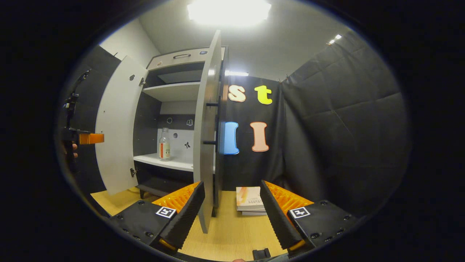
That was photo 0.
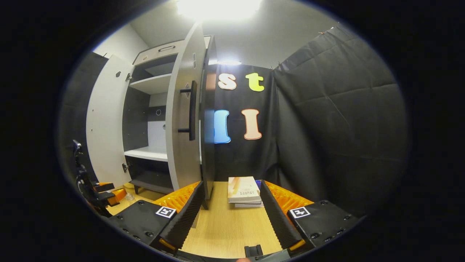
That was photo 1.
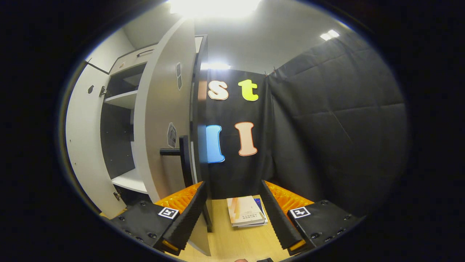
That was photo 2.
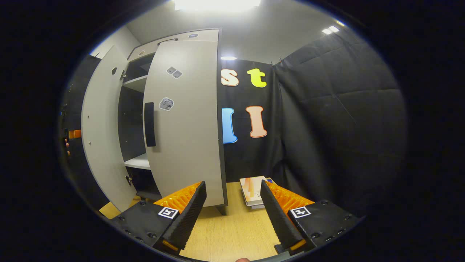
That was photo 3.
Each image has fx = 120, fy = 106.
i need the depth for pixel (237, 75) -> 1.021 m
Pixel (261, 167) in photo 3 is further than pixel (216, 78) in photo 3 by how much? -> 0.682 m
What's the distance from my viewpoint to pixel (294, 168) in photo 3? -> 0.901 m
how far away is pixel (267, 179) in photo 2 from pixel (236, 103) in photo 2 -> 0.865 m
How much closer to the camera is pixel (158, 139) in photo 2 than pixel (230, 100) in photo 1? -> 0.925 m
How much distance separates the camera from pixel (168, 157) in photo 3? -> 0.362 m
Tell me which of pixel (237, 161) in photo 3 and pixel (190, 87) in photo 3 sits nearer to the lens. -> Pixel (190, 87) in photo 3
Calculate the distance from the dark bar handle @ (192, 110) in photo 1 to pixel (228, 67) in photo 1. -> 1.163 m
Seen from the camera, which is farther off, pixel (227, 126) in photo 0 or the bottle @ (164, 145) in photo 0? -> Pixel (227, 126) in photo 0
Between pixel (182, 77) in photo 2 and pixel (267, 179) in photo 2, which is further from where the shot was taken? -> Pixel (267, 179) in photo 2
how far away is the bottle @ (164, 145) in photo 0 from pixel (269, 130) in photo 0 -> 0.949 m
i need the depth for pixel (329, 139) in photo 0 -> 0.588 m
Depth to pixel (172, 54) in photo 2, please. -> 0.129 m
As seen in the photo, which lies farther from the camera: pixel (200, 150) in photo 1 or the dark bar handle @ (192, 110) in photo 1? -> Pixel (200, 150) in photo 1
